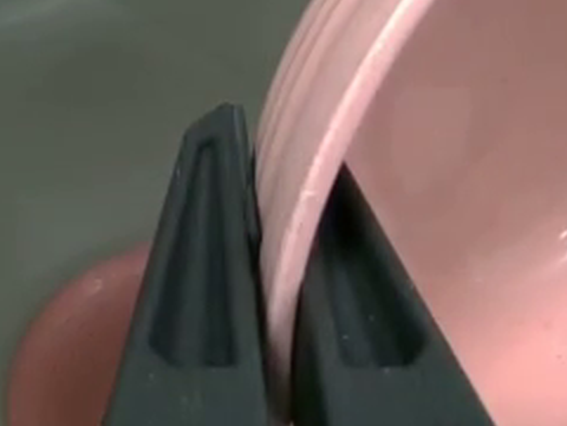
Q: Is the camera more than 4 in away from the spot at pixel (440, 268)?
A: yes
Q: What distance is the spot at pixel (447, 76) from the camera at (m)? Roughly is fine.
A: 0.14 m
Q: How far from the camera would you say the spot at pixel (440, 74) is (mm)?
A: 143 mm
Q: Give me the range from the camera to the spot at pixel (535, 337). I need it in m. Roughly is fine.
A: 0.17 m
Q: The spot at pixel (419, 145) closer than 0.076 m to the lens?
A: no
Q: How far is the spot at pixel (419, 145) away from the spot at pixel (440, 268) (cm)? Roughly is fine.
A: 3 cm
